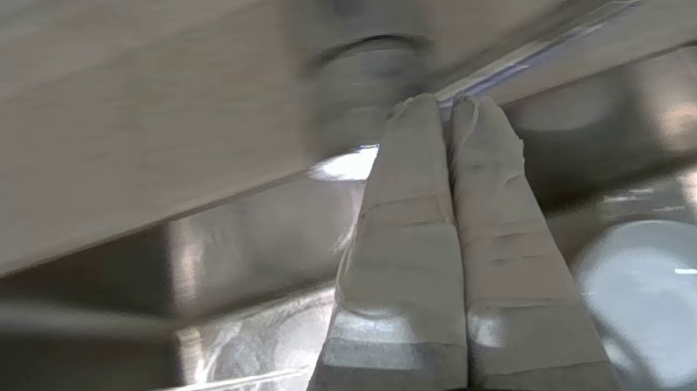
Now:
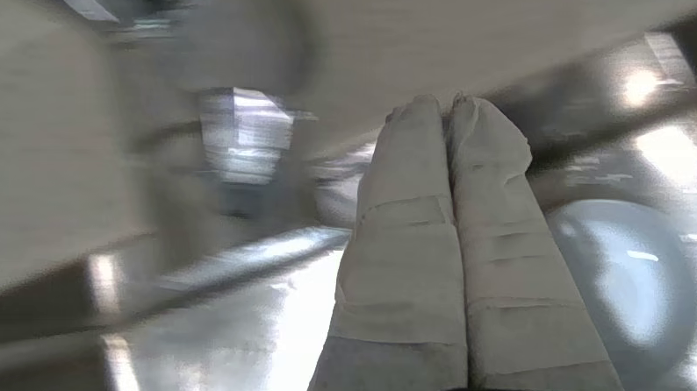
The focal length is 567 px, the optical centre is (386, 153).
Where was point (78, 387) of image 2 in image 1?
[154, 373]
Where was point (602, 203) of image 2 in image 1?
[658, 232]
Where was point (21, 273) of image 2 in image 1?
[158, 220]
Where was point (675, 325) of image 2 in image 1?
out of view
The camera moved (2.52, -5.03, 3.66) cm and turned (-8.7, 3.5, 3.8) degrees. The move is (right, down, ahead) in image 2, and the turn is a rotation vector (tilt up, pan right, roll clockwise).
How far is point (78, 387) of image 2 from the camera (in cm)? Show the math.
Same point in image 1: (154, 373)
Lens distortion: small
Without the rotation = (154, 373) rotated by (8.7, -3.5, -3.8) degrees = (137, 298)
Parallax in y = 298 − 387 = -89 px
Pixels from centre = 298 − 153 = 145 px
Depth = (focal length × move down − pixels from centre × move ahead) / parallax = (567 × (-5.03) − 145 × 3.66) / (-89) = (-2852.01 − 530.7) / (-89) = -3382.71 / (-89) = 38.0 cm
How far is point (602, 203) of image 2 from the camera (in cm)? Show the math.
Same point in image 1: (658, 232)
Lens distortion: small
Without the rotation = (658, 232) rotated by (8.7, -3.5, -3.8) degrees = (616, 128)
Parallax in y = 128 − 203 = -75 px
Pixels from centre = 128 − 153 = -25 px
Depth = (focal length × move down − pixels from centre × move ahead) / parallax = (567 × (-5.03) − (-25) × 3.66) / (-75) = (-2852.01 − (-91.5)) / (-75) = -2760.51 / (-75) = 36.8 cm
